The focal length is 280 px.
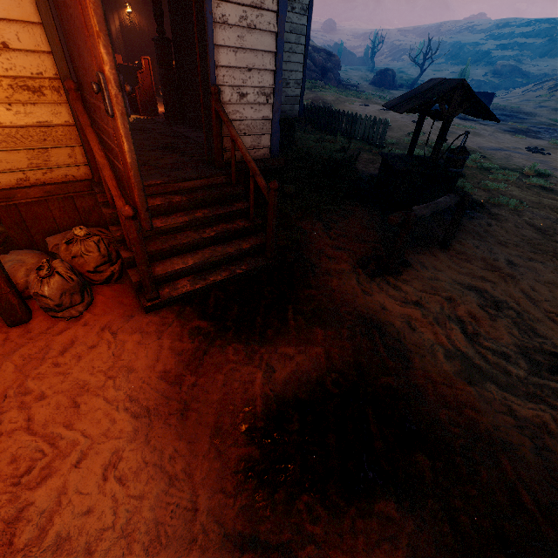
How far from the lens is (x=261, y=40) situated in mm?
3881

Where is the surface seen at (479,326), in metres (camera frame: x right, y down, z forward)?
(2.34, 0.56, 3.27)

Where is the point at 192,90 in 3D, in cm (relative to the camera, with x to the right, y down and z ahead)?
(-200, -434, 642)

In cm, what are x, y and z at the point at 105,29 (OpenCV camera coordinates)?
(-112, -161, 180)

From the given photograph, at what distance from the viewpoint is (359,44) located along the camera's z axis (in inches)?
3017

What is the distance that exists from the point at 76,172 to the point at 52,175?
0.79 ft

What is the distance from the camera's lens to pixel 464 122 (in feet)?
64.2

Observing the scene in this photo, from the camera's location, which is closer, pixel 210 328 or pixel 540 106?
pixel 210 328

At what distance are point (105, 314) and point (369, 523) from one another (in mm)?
3001

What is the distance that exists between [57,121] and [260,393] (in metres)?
3.60

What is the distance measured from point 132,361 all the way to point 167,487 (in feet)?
3.81

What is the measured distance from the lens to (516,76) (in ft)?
155

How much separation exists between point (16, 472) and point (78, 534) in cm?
65

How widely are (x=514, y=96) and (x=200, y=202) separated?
44744 millimetres

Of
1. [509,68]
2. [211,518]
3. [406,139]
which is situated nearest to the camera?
[211,518]

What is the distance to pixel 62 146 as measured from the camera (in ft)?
10.5

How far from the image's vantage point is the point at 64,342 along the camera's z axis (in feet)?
8.82

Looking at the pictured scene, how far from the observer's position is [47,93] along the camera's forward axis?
2918 mm

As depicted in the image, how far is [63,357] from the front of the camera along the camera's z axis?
2553mm

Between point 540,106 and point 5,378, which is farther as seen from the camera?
point 540,106

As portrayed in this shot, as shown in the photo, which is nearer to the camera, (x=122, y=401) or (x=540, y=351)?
(x=122, y=401)

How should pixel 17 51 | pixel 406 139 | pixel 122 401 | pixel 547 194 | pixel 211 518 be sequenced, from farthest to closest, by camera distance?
pixel 406 139 → pixel 547 194 → pixel 17 51 → pixel 122 401 → pixel 211 518

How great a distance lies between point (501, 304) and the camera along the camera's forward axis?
3.61 meters
